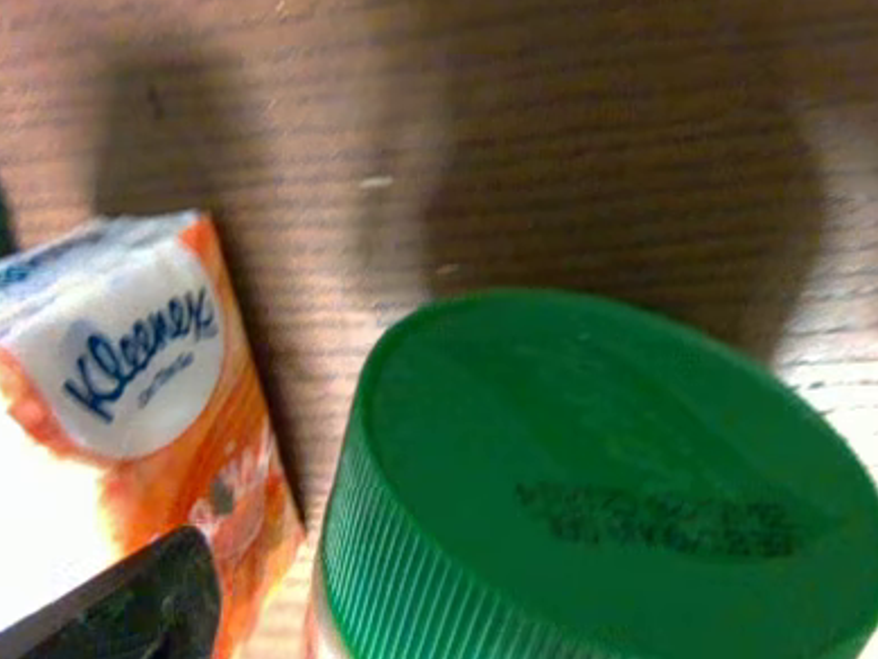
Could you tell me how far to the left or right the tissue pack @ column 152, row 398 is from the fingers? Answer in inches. left by 2.2 inches
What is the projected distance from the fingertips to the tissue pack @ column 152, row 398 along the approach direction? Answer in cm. about 1.6 centimetres
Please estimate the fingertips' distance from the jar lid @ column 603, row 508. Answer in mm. about 24 millimetres
